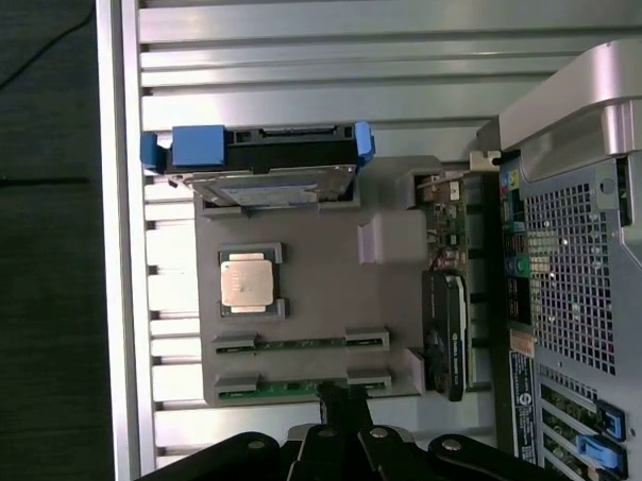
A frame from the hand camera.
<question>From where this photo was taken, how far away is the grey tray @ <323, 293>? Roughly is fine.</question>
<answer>14 inches</answer>
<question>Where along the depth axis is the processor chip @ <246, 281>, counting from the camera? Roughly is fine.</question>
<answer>14 inches</answer>
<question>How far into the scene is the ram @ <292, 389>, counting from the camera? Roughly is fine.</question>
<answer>14 inches</answer>
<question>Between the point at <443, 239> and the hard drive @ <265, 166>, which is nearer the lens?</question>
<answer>the hard drive @ <265, 166></answer>
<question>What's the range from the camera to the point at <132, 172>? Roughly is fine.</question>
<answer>15 inches</answer>
